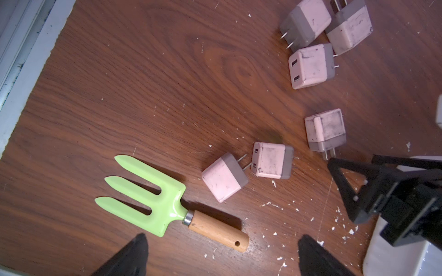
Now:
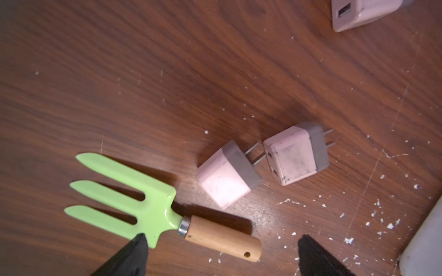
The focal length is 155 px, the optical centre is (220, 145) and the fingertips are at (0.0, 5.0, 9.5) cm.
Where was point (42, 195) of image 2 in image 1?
[80, 186]
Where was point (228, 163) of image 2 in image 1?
[225, 165]
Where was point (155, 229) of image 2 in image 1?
[165, 219]
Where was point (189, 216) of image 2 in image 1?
[193, 210]
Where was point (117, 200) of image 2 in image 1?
[139, 193]
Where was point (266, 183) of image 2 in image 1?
[252, 188]
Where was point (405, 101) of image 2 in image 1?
[346, 135]
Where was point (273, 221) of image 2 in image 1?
[258, 221]
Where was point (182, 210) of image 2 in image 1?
[187, 205]
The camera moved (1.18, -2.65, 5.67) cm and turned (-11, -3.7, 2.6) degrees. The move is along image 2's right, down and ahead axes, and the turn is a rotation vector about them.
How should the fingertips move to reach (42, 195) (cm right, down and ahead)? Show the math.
In image 1: (80, 186)
Lens distortion: small
Without the rotation = (80, 186) rotated by (11, 3.7, -2.6) degrees = (103, 160)
Parallax in x = 103 − 42 = 61 px
Pixels from centre = 103 − 220 = -117 px
Depth = (focal length × move right − pixels from centre × move ahead) ÷ parallax = (155 × 1.18 − (-117) × 5.67) ÷ 61 = (182.9 − (-663.39)) ÷ 61 = 846.29 ÷ 61 = 13.9 cm
Right of the camera ≈ -16.1 cm
Down from the camera ≈ 4.1 cm
From the fingertips = (right, down, depth) − fingertips = (-16.1, 4.1, 13.9) − (0.0, 5.0, 9.5) = (-16.1, -0.9, 4.4) cm
Would the fingertips close on that exact spot? no
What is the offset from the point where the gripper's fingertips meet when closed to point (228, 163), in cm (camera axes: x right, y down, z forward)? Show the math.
In image 1: (225, 165)
Lens distortion: small
Without the rotation = (225, 165) rotated by (11, 3.7, -2.6) degrees = (235, 135)
Parallax in y = 135 − 163 = -28 px
Pixels from centre = 135 − 145 = -10 px
Depth = (focal length × move down − pixels from centre × move ahead) ÷ parallax = (155 × (-2.65) − (-10) × 5.67) ÷ (-28) = (-410.75 − (-56.7)) ÷ (-28) = -354.05 ÷ (-28) = 12.6 cm
Right of the camera ≈ 0.6 cm
Down from the camera ≈ 1.3 cm
From the fingertips = (right, down, depth) − fingertips = (0.6, 1.3, 12.6) − (0.0, 5.0, 9.5) = (0.6, -3.7, 3.1) cm
Would the fingertips close on that exact spot? no
